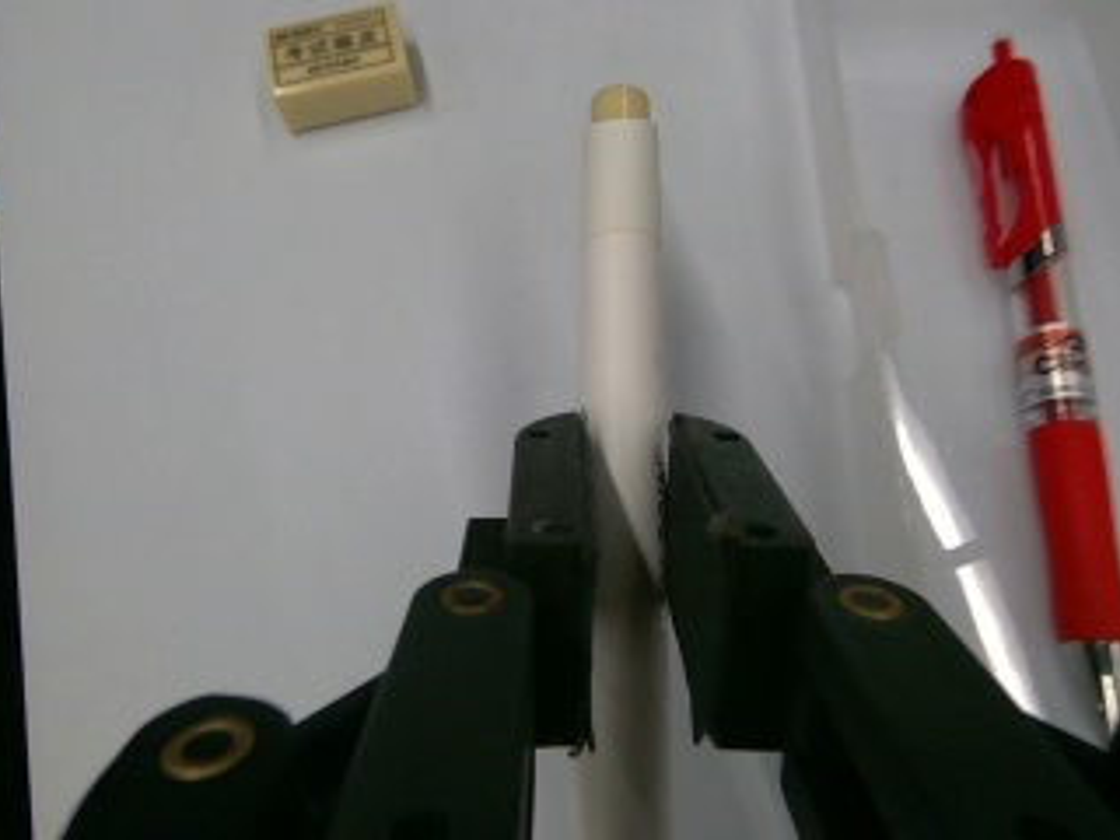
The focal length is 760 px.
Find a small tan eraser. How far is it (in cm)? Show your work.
Location: (341, 64)
Endpoints: (274, 83), (404, 53)
Apparent span = sqrt((404 - 274)**2 + (83 - 53)**2) = 133 px
Actual span ~ 3.0 cm
Distance from the camera = focal length * actual span / apparent span = 760 * 3.0 / 133 = 17.1 cm
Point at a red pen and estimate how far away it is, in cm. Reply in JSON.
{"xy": [1006, 134], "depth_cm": 16.1}
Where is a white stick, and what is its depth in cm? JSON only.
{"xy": [624, 771], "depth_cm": 8.4}
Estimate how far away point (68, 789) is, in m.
0.13
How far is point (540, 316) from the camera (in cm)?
16.3
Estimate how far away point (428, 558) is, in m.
0.14
